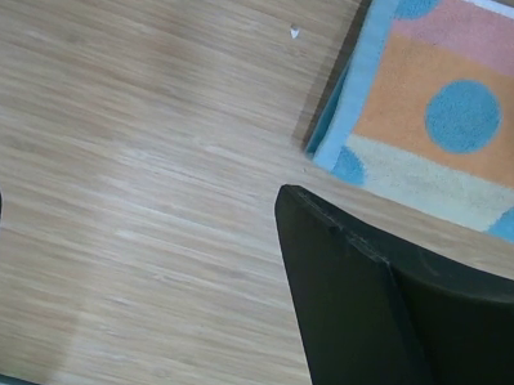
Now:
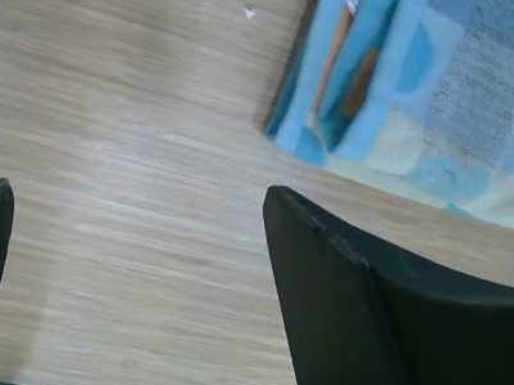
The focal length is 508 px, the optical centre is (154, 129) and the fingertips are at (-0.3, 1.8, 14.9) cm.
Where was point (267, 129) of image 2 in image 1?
[306, 146]
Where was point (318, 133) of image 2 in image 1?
[358, 153]
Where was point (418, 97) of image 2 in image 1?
[460, 124]
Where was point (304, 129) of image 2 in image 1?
[344, 149]
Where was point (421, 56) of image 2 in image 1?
[465, 83]
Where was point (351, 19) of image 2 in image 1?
[394, 44]
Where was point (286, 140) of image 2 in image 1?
[325, 158]
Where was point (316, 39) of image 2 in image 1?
[359, 60]
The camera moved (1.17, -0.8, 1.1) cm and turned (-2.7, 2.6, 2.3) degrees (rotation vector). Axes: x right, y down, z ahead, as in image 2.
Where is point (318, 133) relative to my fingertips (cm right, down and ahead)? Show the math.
Same point in image 1: (358, 153)
Lens distortion: small
Corrected for the turn = (358, 153) rotated by (2.7, -2.6, -2.3) degrees = (332, 121)
Parallax in x = 332 - 318 = 14 px
Pixels from centre = 332 - 154 = 178 px
Depth = (focal length · move right - pixels from centre · move ahead) / parallax = (508 · 1.17 - 178 · 1.1) / 14 = (594.36 - 195.8) / 14 = 398.56 / 14 = 28.5 cm
Right of the camera = (x - centre x) · depth / focal length = (318 - 154) · 28.5 / 508 = 9.2 cm
Down from the camera = (y - centre y) · depth / focal length = (133 - 129) · 28.5 / 508 = 0.2 cm
Offset = (right, down, depth) - fingertips = (9.2, 0.2, 28.5) - (-0.3, 1.8, 14.9) = (9.5, -1.6, 13.6) cm
If I closed now, would that point be between the fingertips? no
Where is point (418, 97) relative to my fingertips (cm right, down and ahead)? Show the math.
Same point in image 1: (460, 124)
Lens distortion: small
Corrected for the turn = (460, 124) rotated by (2.7, -2.6, -2.3) degrees = (429, 89)
Parallax in x = 429 - 418 = 11 px
Pixels from centre = 429 - 154 = 275 px
Depth = (focal length · move right - pixels from centre · move ahead) / parallax = (508 · 1.17 - 275 · 1.1) / 11 = (594.36 - 302.5) / 11 = 291.86 / 11 = 26.5 cm
Right of the camera = (x - centre x) · depth / focal length = (418 - 154) · 26.5 / 508 = 13.8 cm
Down from the camera = (y - centre y) · depth / focal length = (97 - 129) · 26.5 / 508 = -1.7 cm
Offset = (right, down, depth) - fingertips = (13.8, -1.7, 26.5) - (-0.3, 1.8, 14.9) = (14.1, -3.5, 11.6) cm
If I closed now, would that point be between the fingertips? no
